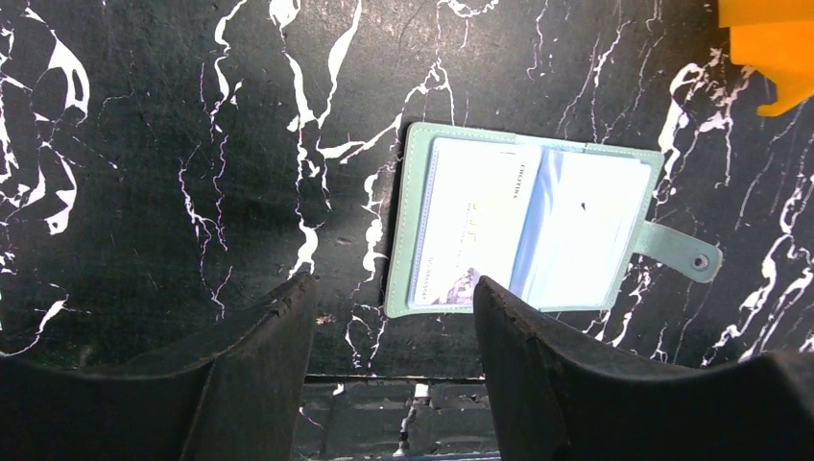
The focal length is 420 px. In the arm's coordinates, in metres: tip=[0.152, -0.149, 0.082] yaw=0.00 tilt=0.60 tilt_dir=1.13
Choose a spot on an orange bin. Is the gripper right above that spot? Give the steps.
Orange bin: at (770, 26)
Going straight down, the gripper lands at: (357, 225)
Gap right in the image ≈ 0.206 m
Gap up in the image ≈ 0.097 m
Image right, in the arm's axes = (cos(yaw), sin(yaw)) = (cos(0.00), sin(0.00)) = (1.000, 0.000)
Image up, in the arm's axes = (-sin(yaw), cos(yaw)) = (0.000, 1.000)
Move = gap right × image right + gap up × image up = 0.206 × (1.000, 0.000) + 0.097 × (0.000, 1.000) = (0.206, 0.097) m
New position = tip + move = (0.152, -0.149) + (0.206, 0.097) = (0.358, -0.052) m
Distance to move = √(0.206² + 0.097²) = 0.228 m
Lined up (within 0.02 m)? 0.228 ≥ 0.02, so no
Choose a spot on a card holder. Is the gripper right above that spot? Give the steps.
Card holder: at (524, 206)
Going straight down, the gripper lands at: (357, 225)
Gap right in the image ≈ 0.090 m
Gap up in the image ≈ 0.006 m
Image right, in the arm's axes = (cos(yaw), sin(yaw)) = (cos(0.00), sin(0.00)) = (1.000, 0.000)
Image up, in the arm's axes = (-sin(yaw), cos(yaw)) = (0.000, 1.000)
Move = gap right × image right + gap up × image up = 0.090 × (1.000, 0.000) + 0.006 × (0.000, 1.000) = (0.090, 0.006) m
New position = tip + move = (0.152, -0.149) + (0.090, 0.006) = (0.242, -0.143) m
Distance to move = √(0.090² + 0.006²) = 0.090 m
Lined up (within 0.02 m)? 0.090 ≥ 0.02, so no
